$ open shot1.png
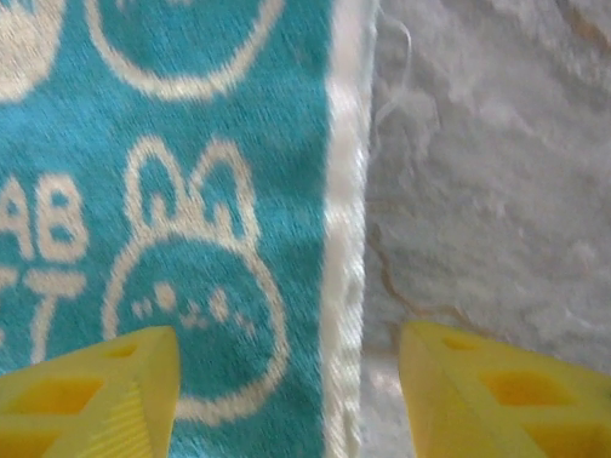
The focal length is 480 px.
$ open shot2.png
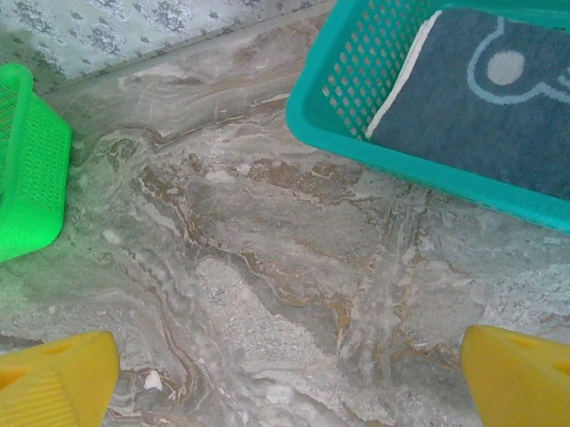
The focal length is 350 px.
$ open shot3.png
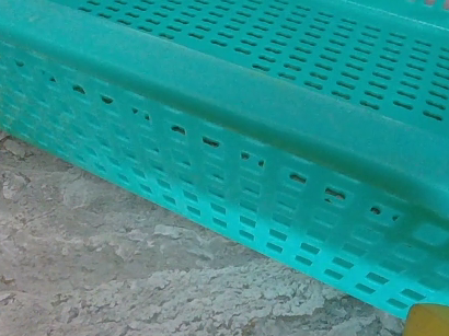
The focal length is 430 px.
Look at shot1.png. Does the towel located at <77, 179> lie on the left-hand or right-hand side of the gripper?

left

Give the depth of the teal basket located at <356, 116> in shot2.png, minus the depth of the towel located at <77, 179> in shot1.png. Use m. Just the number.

0.183

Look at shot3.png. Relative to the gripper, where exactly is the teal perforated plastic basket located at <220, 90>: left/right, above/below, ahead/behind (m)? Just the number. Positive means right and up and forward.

[0.005, 0.052, 0.005]

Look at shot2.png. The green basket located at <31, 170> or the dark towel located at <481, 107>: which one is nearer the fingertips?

dark towel

